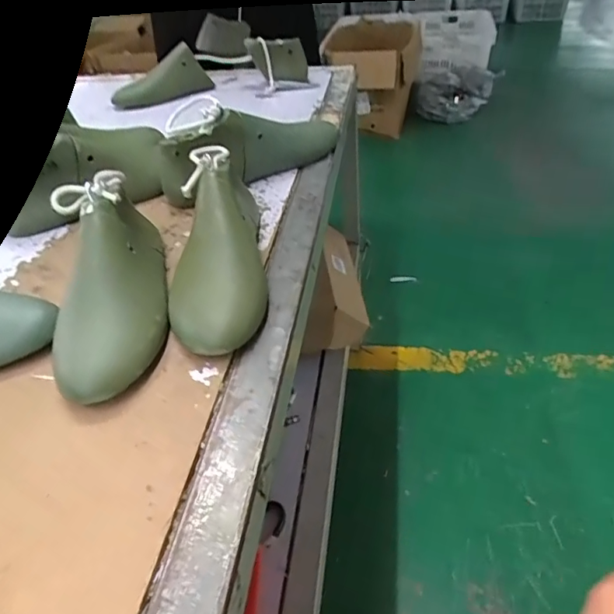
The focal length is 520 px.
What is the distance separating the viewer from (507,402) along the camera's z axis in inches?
49.37

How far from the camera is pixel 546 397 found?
1236 mm

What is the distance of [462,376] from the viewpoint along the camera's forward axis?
1364 mm

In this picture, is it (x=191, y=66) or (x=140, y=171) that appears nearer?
(x=140, y=171)

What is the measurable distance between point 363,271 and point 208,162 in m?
0.859

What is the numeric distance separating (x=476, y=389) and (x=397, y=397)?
0.197m

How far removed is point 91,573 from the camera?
0.916ft

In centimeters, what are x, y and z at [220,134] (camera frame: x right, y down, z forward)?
(-9.8, -19.5, 58.9)

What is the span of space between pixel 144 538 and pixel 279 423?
4.32 inches

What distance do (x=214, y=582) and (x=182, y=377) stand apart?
157mm

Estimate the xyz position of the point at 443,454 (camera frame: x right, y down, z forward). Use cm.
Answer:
(31.0, 33.5, 118.3)

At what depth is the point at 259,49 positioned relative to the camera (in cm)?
88.6

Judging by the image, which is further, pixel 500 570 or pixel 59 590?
pixel 500 570

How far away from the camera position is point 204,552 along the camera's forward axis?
280mm

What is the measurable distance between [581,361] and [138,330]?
51.49 inches

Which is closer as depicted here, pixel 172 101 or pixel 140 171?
pixel 140 171

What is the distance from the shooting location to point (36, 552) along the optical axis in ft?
0.950

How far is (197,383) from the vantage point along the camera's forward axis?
1.250 ft

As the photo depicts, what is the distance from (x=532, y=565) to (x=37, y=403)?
0.936 meters

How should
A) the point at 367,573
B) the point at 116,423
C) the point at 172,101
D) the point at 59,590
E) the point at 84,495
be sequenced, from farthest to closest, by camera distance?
the point at 172,101 → the point at 367,573 → the point at 116,423 → the point at 84,495 → the point at 59,590

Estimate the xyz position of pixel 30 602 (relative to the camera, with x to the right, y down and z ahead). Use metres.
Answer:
(-0.143, 0.153, 0.270)

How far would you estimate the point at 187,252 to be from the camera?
0.450 metres

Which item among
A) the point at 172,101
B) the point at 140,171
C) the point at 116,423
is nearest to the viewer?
the point at 116,423
